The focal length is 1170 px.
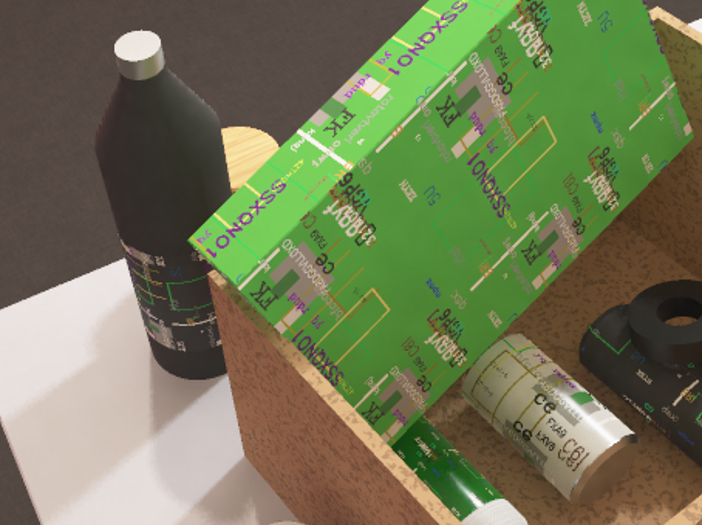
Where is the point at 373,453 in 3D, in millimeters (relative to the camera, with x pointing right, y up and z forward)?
(12, -104, 643)

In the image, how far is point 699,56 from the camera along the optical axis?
0.859 m

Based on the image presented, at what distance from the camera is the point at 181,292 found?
0.858 meters

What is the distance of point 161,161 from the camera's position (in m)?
0.763

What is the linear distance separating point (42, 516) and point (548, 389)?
387 millimetres

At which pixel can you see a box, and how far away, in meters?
(458, 165), 0.713 meters

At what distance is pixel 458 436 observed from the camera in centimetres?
90.0

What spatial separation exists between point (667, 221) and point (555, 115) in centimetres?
28.1

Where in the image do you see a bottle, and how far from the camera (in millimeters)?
[164,201], 784 millimeters

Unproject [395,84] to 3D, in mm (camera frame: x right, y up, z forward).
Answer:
(25, 104, 685)

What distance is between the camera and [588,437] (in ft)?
2.694

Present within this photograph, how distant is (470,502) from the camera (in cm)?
78.7

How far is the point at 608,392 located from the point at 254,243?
37.8cm

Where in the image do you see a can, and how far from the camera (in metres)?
(549, 419), 0.835 metres

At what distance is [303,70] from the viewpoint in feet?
7.450

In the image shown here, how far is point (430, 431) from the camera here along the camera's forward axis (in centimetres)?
83.2
